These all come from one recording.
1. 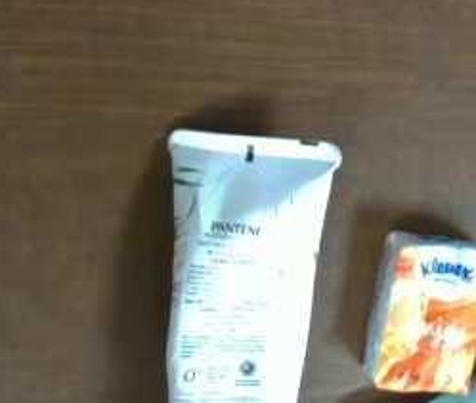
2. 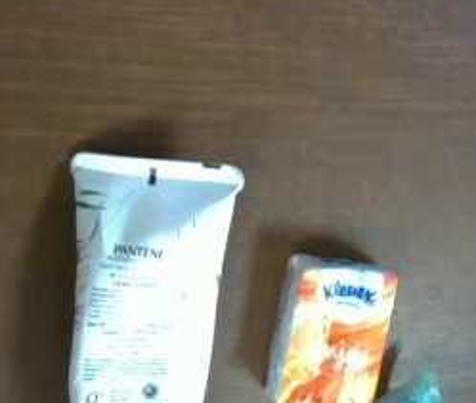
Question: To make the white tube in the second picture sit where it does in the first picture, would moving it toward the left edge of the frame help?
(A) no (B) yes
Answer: (A) no

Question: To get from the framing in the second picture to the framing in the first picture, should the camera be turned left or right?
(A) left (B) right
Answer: (A) left

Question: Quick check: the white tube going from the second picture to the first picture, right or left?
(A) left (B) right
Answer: (B) right

